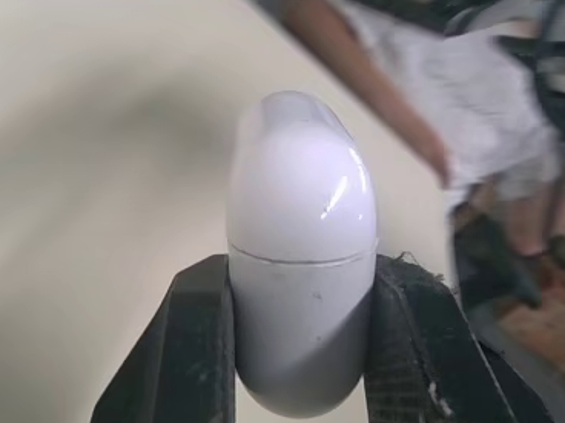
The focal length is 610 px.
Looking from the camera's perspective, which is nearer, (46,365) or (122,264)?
(46,365)

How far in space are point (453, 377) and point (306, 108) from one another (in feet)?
0.144

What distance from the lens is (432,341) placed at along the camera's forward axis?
0.068 m

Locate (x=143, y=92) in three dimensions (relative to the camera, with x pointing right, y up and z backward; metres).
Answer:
(-0.073, 0.062, -0.318)

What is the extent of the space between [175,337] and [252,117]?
0.037m

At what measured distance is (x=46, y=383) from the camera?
16.7cm

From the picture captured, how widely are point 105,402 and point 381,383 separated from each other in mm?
34

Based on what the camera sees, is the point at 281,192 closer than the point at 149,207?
Yes

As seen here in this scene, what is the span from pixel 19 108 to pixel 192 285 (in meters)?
0.196

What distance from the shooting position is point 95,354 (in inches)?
7.27

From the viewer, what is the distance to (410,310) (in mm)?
73

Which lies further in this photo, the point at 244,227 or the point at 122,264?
the point at 122,264

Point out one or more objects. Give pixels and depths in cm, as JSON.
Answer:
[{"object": "case", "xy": [301, 250], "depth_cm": 7.5}]

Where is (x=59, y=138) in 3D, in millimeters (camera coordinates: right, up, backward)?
(-91, 30, -244)

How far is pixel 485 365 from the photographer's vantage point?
6.7 centimetres

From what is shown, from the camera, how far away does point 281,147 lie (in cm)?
7.9

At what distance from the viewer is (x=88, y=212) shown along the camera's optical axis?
0.226 meters

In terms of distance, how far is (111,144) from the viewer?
266mm
